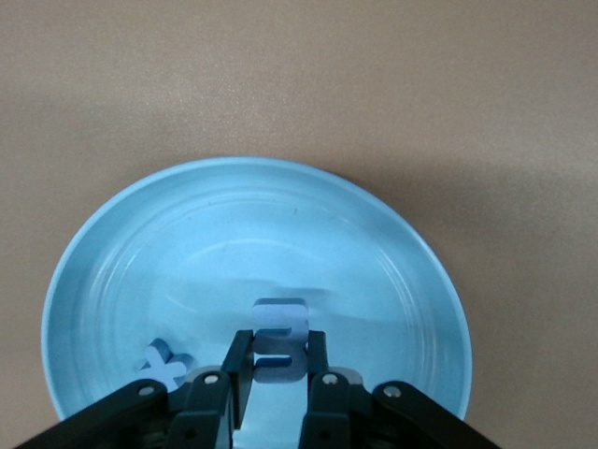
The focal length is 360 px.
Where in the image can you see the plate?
(234, 235)

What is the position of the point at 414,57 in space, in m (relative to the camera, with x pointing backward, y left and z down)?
(-0.160, -0.050, -0.076)

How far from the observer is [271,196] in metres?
0.166

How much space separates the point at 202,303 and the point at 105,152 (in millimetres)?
90

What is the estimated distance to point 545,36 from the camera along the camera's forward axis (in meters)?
0.155

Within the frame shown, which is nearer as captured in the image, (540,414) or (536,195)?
(536,195)

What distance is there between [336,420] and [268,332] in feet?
0.214

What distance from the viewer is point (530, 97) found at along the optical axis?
0.527ft

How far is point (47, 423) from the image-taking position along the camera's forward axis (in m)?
0.214

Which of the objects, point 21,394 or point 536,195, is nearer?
point 536,195

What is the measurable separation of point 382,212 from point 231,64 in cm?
9.7

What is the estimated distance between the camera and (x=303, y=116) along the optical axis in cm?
16.9

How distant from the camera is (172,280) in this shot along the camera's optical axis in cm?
18.3

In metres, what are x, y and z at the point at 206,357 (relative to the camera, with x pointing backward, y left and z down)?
(-0.190, 0.050, 0.068)

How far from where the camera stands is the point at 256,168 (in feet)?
0.497

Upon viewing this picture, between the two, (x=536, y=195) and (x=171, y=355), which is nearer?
(x=536, y=195)

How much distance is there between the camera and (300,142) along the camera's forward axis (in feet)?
0.561

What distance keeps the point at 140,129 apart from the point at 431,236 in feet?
0.493
